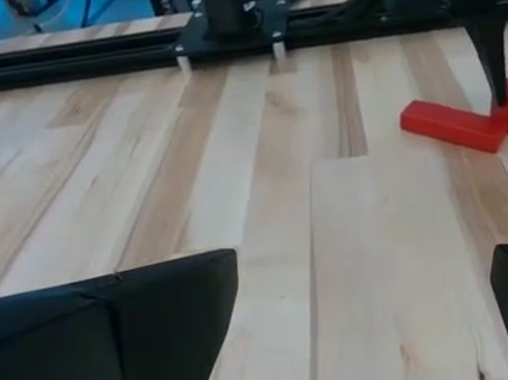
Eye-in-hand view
If this photo were flipped left to right, which half would the long block at (452, 126) appear in, left or right? Format: JSON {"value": "left"}
If only the gripper can be moved, which way, right or left, should it go in the camera image to line up with the long block at (452, 126)? Format: JSON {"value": "right"}
